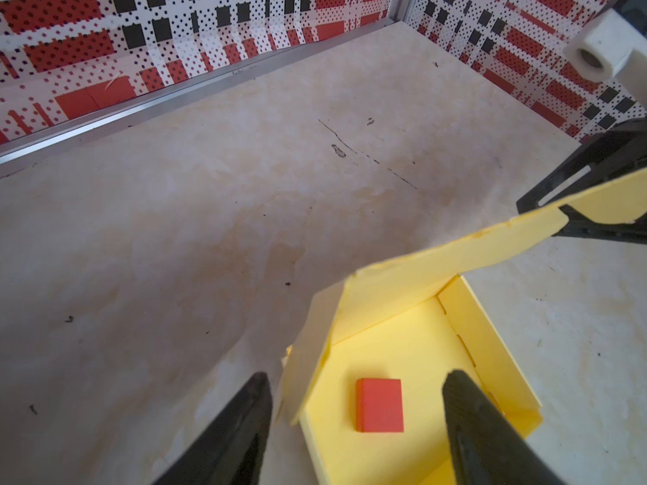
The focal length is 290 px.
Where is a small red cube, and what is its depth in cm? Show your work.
Position in the image: (379, 413)
Edges: (356, 405), (402, 405)
Apparent size = 402 - 356 = 46 px
Actual size ~ 3.2 cm
Distance from the camera = focal length * actual size / apparent size = 290 * 3.2 / 46 = 20.2 cm
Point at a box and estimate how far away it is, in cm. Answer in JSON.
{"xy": [400, 321], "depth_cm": 25.2}
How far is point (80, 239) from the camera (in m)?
0.221
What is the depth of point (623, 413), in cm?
26.5
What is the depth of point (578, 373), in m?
0.274
